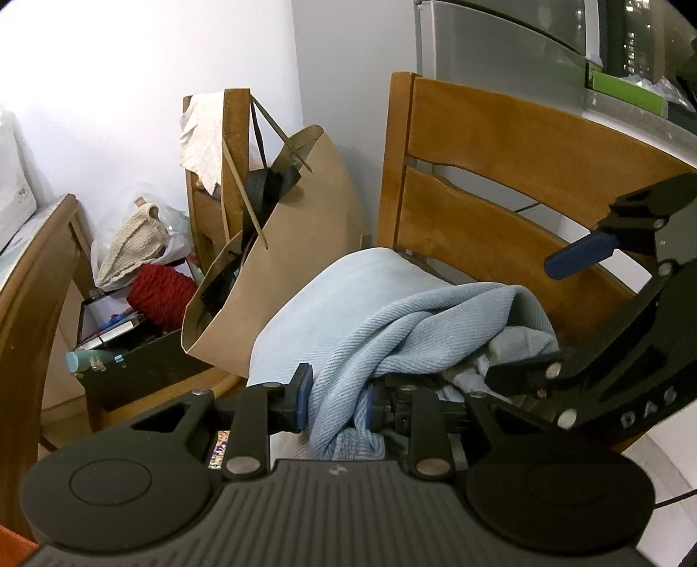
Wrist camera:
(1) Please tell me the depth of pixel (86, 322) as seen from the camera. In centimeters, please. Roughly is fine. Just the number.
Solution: 52
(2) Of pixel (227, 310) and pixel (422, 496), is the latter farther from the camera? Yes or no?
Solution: No.
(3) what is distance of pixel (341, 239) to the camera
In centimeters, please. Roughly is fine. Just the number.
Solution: 47
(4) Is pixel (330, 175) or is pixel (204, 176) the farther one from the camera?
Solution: pixel (204, 176)
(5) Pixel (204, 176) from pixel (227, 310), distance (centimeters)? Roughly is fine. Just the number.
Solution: 40
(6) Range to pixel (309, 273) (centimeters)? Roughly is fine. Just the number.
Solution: 41
